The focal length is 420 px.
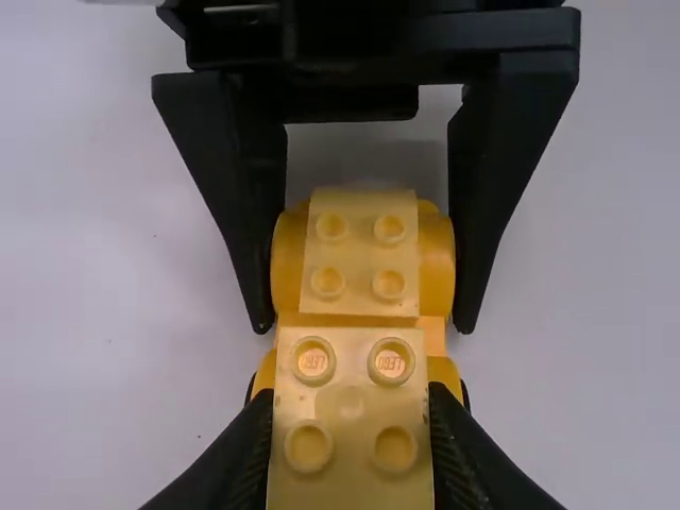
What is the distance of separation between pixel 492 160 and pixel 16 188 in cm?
19.0

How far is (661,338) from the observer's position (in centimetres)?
14.4

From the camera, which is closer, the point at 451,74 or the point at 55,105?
the point at 451,74

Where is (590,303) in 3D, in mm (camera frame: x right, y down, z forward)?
(87, 16, 149)

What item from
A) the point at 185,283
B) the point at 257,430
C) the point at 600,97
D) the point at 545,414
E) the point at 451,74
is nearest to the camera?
the point at 257,430

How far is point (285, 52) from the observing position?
0.327 ft

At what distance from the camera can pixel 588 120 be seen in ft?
0.59

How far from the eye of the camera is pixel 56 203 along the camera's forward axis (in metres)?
0.17

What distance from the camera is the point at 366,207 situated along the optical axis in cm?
11.6

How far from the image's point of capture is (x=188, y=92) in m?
0.10

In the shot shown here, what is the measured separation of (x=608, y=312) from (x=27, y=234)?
22.4 cm

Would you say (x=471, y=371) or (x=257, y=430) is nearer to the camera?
(x=257, y=430)

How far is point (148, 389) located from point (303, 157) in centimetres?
10.6

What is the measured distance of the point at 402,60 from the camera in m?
0.10

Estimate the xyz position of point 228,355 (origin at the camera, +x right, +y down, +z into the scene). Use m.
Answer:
(-0.042, 0.033, 0.144)

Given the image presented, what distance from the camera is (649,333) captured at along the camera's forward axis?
0.14 meters

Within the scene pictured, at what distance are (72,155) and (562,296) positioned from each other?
0.21 m

